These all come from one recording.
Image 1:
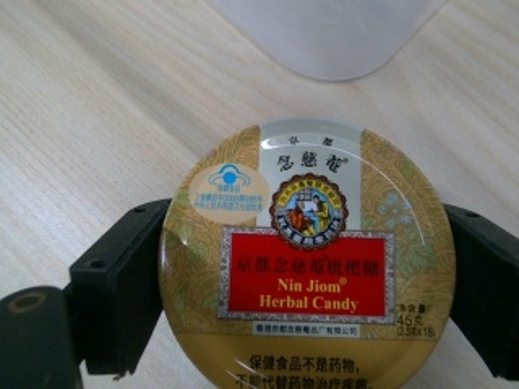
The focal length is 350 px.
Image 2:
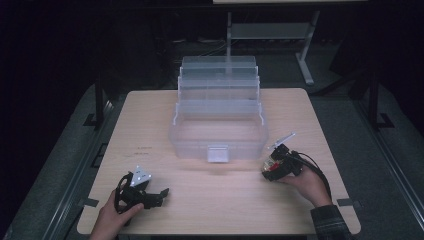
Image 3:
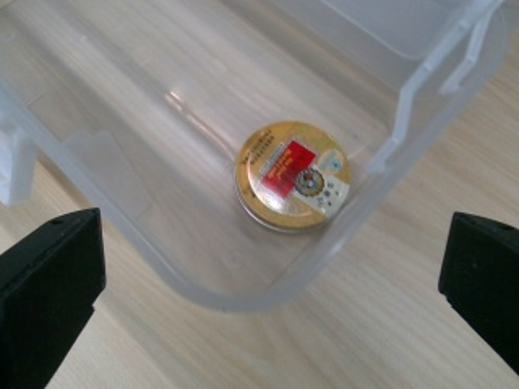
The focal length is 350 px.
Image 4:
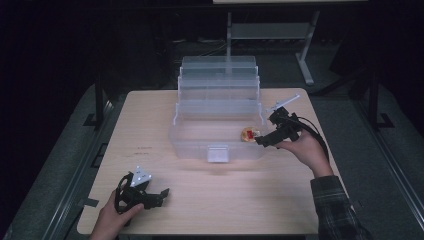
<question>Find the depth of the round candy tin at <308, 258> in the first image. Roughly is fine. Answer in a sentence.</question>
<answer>I'd say 0.07 m.</answer>
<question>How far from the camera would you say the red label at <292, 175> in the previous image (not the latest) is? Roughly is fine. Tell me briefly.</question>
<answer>Looks like 0.22 m.</answer>
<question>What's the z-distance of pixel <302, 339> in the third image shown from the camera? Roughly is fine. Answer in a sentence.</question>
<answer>Its depth is about 0.21 m.</answer>
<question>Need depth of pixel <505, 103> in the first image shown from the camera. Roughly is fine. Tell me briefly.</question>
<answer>Maybe 0.13 m.</answer>
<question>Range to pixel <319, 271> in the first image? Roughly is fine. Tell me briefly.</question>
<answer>Roughly 0.07 m.</answer>
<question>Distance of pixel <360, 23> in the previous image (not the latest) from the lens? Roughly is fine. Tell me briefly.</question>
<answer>Looks like 0.30 m.</answer>
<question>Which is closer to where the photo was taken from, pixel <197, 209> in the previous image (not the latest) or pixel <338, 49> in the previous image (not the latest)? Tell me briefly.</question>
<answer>Looks like pixel <197, 209> in the previous image (not the latest).</answer>
